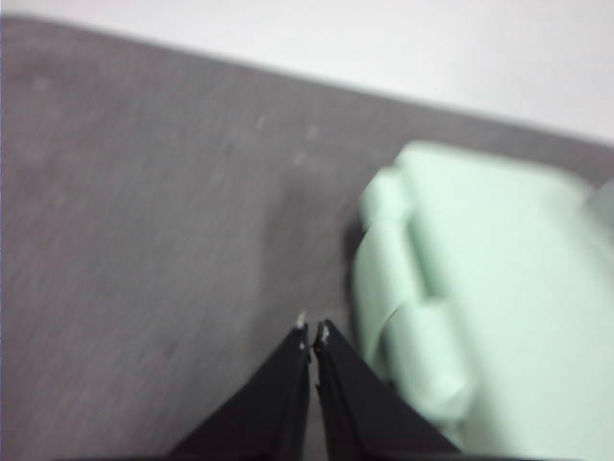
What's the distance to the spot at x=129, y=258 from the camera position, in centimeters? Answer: 30.8cm
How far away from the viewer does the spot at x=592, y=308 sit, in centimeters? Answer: 23.5cm
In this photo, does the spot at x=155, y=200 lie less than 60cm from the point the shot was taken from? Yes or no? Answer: yes
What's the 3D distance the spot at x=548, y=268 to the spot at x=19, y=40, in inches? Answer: 25.8in
